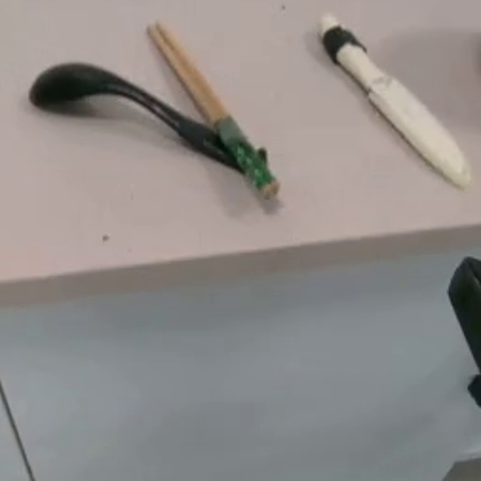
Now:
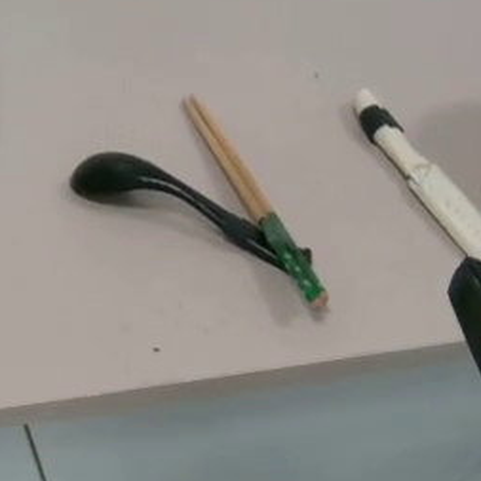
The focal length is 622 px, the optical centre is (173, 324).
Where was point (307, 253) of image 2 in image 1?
[261, 153]
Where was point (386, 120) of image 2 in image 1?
[349, 40]
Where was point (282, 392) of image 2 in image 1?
[236, 287]
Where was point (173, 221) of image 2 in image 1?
[129, 128]
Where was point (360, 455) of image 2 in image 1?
[324, 372]
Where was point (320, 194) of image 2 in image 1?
[281, 107]
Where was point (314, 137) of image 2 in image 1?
[278, 59]
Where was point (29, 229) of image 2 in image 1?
out of view
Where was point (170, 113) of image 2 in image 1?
[135, 38]
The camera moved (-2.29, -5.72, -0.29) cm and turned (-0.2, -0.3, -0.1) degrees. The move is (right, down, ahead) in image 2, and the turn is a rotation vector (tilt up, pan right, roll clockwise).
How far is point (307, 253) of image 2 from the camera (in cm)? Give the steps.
Match in image 1: (261, 153)
Lens distortion: small
Without the rotation = (261, 153) rotated by (0.2, 0.3, 0.1) degrees = (265, 151)
Parallax in y = 151 - 253 = -102 px
Pixels from centre = 151 - 324 = -173 px
Depth = (focal length * move down - pixels from centre * move ahead) / parallax = (622 * (-5.72) - (-173) * (-0.29)) / (-102) = (-3557.84 - 50.17) / (-102) = -3608.01 / (-102) = 35.4 cm
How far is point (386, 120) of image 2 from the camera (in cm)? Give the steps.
Match in image 1: (349, 40)
Lens distortion: small
Without the rotation = (349, 40) rotated by (0.2, 0.3, 0.1) degrees = (353, 37)
Parallax in y = 37 - 120 = -83 px
Pixels from centre = 37 - 324 = -287 px
Depth = (focal length * move down - pixels from centre * move ahead) / parallax = (622 * (-5.72) - (-287) * (-0.29)) / (-83) = (-3557.84 - 83.23) / (-83) = -3641.07 / (-83) = 43.9 cm
